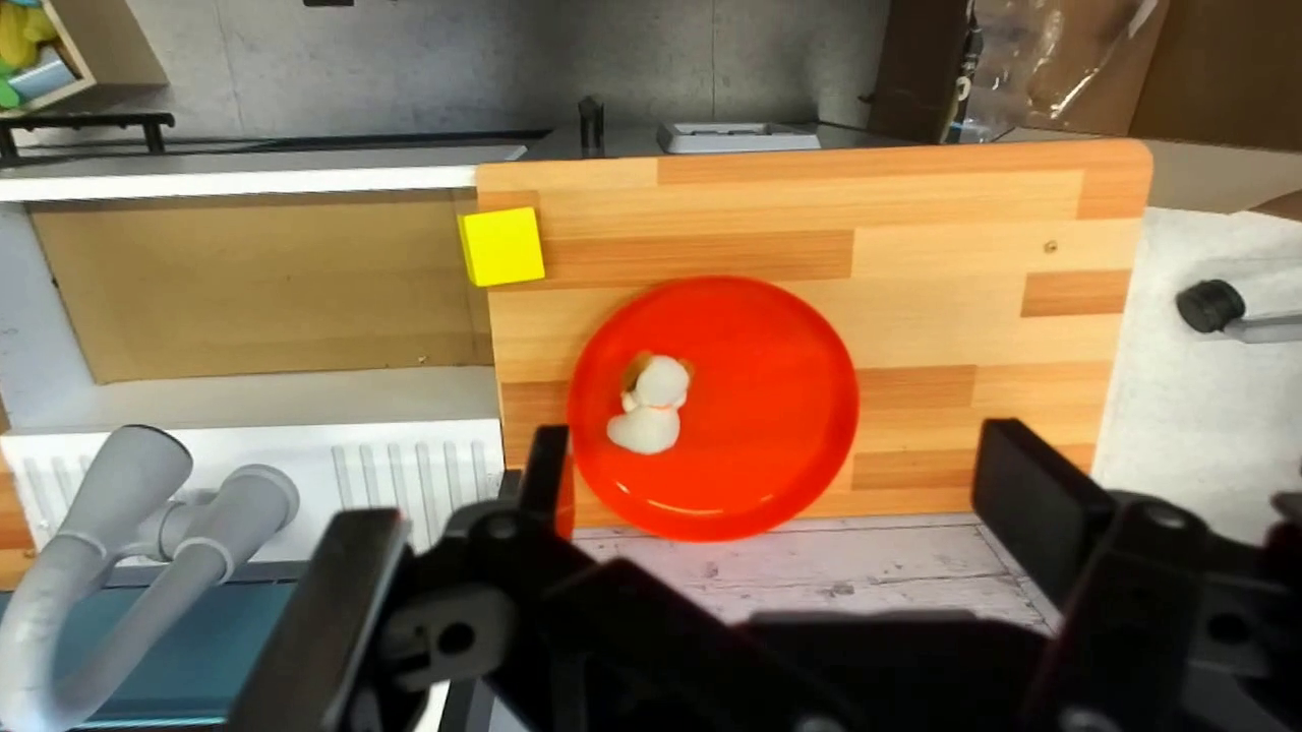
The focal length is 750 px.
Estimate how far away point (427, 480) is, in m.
0.532
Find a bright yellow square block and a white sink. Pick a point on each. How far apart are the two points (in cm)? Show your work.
Bright yellow square block: at (506, 247), depth ≈ 42.4 cm
White sink: at (243, 183), depth ≈ 45.1 cm
Difference in the image plane ≈ 16.9 cm
Depth difference = 45.1 - 42.4 = 2.7 cm
Distance = √(difference in the image plane² + depth difference²) = √(16.9² + 2.7²) = 17.1 cm
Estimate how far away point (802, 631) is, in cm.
9.3
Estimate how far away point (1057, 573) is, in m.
0.131
